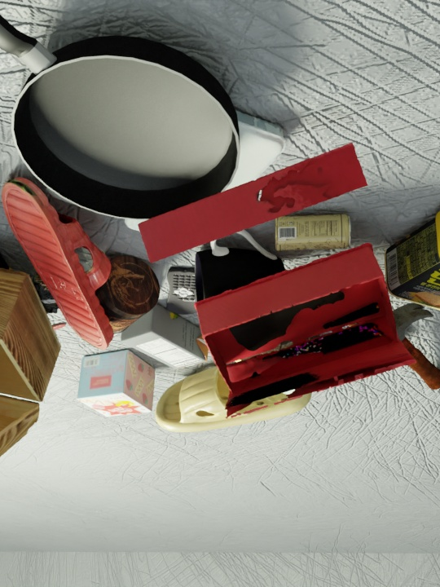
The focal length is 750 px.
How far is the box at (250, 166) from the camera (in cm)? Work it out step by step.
Edge pixels: (135, 230), (256, 116)
Real size across the line of sight ≈ 16.8 cm
Size in the image = √((256 − 135)² + (230 − 116)²) = 166 px
Depth = focal length × real size ÷ size in the image = 750 × 16.8 ÷ 166 = 75.9 cm
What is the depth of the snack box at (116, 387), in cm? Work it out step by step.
Edge pixels: (78, 382), (154, 382)
Real size across the line of sight ≈ 12.6 cm
Size in the image = 154 − 78 = 76 px
Depth = focal length × real size ÷ size in the image = 750 × 12.6 ÷ 76 = 124.3 cm
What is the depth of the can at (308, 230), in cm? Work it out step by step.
Edge pixels: (274, 234), (350, 231)
Real size across the line of sight ≈ 8.4 cm
Size in the image = √((350 − 274)² + (234 − 231)²) = 76 px
Depth = focal length × real size ÷ size in the image = 750 × 8.4 ÷ 76 = 82.9 cm
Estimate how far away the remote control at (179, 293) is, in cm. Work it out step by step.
Edge pixels: (181, 266), (181, 315)
Real size across the line of sight ≈ 6.6 cm
Size in the image = 315 − 266 = 49 px
Depth = focal length × real size ÷ size in the image = 750 × 6.6 ÷ 49 = 101.0 cm
